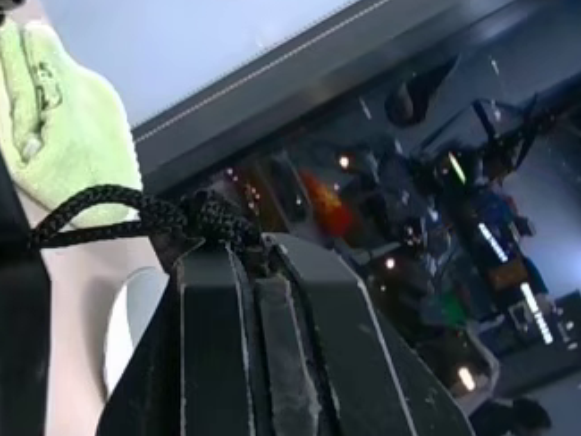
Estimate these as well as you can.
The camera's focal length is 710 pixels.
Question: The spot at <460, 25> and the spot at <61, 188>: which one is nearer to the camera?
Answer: spot at <61, 188>

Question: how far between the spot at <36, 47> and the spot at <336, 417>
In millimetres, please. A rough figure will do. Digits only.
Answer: 493

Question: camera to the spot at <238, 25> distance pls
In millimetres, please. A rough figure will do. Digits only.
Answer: 805

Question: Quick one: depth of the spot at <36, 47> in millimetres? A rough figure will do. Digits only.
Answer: 496

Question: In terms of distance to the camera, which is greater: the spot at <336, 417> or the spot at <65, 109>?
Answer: spot at <65, 109>

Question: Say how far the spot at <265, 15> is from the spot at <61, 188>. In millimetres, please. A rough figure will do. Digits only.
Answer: 425

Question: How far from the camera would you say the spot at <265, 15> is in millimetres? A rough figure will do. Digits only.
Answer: 804

